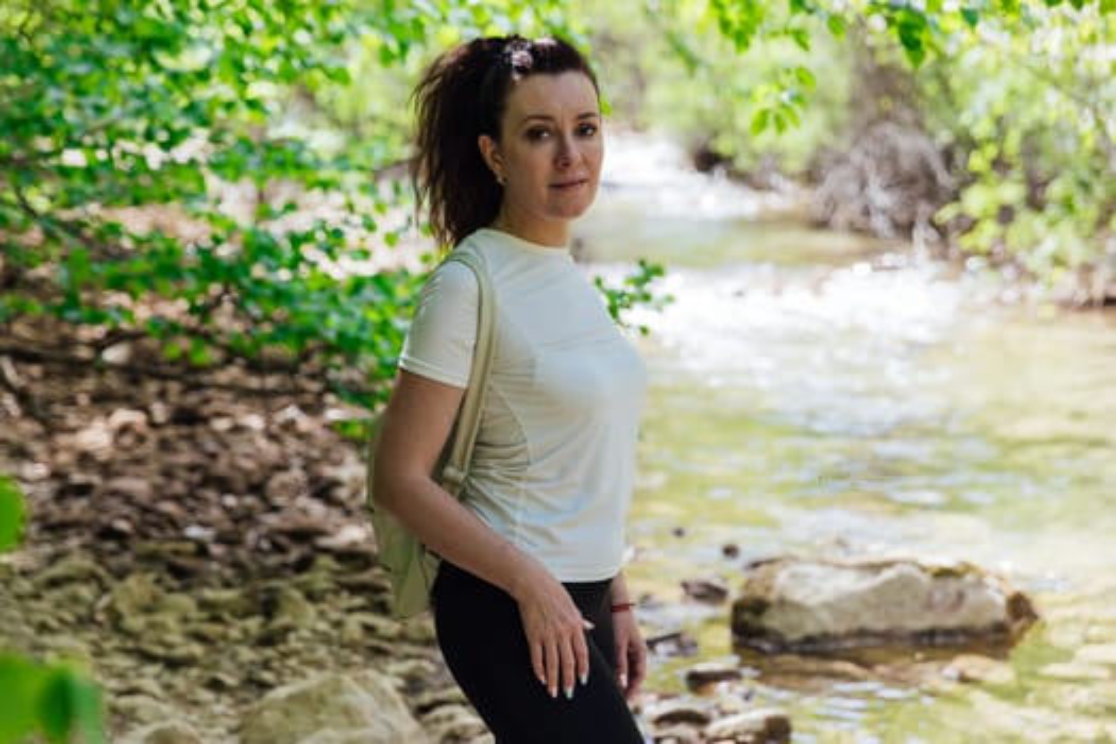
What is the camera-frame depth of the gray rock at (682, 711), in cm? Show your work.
Edges: (642, 713), (713, 713)
True size across the line of sight ≈ 23.8 cm
Apparent size = 713 − 642 = 71 px
Focal length ≈ 1450 px
Depth = focal length × true size / apparent size = 1450 × 23.8 / 71 = 486.1 cm
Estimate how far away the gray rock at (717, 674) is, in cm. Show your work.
Edges: (684, 681), (739, 665)
True size across the line of sight ≈ 21.1 cm
Apparent size = √((739 − 684)² + (681 − 665)²) = 57 px
Depth = focal length × true size / apparent size = 1450 × 21.1 / 57 = 536.8 cm
